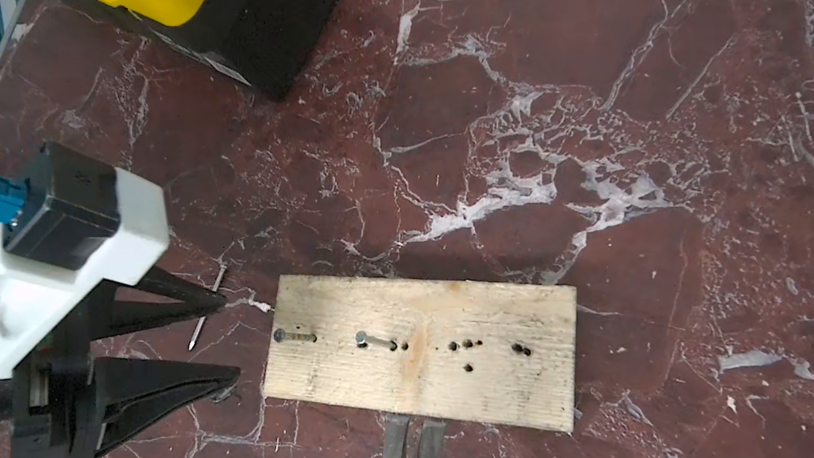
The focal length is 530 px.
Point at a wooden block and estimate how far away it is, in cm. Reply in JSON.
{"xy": [514, 388], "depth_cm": 31.5}
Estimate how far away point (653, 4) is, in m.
0.386
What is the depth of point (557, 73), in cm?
39.5
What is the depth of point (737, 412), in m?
0.314
